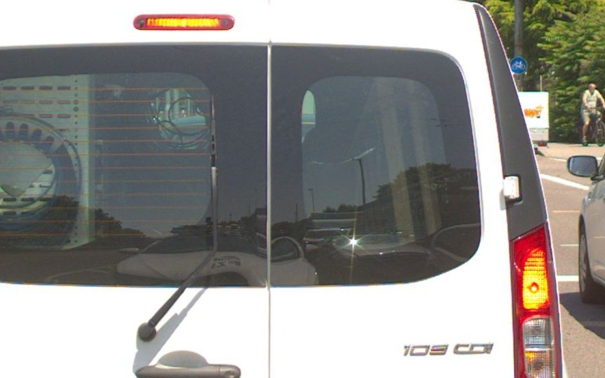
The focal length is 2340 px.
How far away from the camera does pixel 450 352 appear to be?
5310 millimetres

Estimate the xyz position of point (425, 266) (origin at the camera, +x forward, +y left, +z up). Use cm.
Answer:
(555, -29, -18)

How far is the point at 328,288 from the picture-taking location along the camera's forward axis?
17.3 feet

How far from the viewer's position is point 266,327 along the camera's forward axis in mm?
5267

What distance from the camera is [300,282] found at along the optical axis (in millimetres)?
5285

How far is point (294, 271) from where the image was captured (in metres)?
5.26

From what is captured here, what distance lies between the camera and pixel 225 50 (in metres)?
5.75

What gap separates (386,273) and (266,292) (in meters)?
0.30

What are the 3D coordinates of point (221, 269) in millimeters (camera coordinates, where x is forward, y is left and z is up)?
(5178, 178, -177)

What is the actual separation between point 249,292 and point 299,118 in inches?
16.0

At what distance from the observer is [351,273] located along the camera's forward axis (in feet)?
17.5

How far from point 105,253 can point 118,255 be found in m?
0.49

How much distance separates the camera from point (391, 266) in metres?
5.56

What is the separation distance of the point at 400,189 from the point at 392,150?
0.10m

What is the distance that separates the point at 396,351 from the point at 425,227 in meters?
0.78

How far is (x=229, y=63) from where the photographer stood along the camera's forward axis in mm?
5296

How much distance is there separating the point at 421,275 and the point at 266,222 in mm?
368

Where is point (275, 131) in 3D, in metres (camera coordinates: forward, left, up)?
(5.15, 0.06, 0.13)
